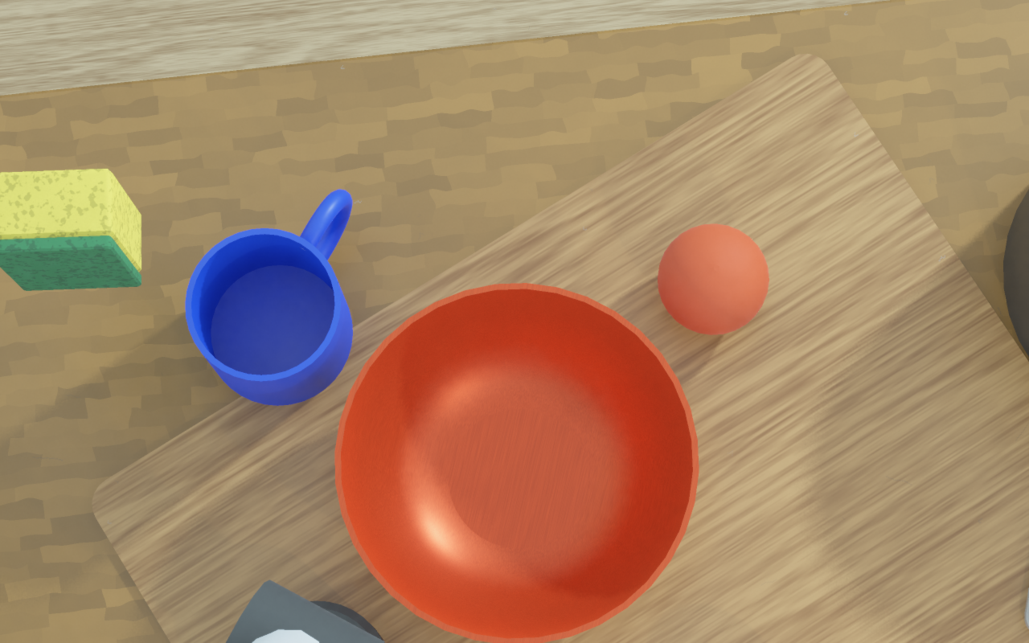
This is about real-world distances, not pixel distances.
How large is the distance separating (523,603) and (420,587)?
0.177 feet

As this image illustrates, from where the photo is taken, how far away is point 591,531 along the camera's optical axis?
1319 mm

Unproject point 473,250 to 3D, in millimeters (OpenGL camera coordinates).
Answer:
(-22, 37, -1356)

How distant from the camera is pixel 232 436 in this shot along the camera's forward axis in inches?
52.64

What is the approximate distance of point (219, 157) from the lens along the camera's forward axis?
1367mm

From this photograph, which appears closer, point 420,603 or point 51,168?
point 420,603

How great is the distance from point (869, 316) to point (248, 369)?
0.323 metres

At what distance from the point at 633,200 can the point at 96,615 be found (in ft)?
1.149

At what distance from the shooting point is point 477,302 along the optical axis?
1289 millimetres

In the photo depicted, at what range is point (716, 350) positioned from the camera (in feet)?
4.402

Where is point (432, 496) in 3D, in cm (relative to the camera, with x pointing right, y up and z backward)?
(-4.2, -8.9, -132.3)

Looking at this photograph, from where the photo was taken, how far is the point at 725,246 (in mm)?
1297

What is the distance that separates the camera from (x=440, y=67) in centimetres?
137.5

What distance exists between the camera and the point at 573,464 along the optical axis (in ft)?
4.357

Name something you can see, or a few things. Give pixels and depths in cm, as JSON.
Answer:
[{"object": "ball", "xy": [713, 279], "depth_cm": 129.2}, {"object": "mug", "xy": [274, 309], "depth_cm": 134.5}]

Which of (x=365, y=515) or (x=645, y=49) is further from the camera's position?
(x=645, y=49)

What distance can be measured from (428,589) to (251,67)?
3.541 ft
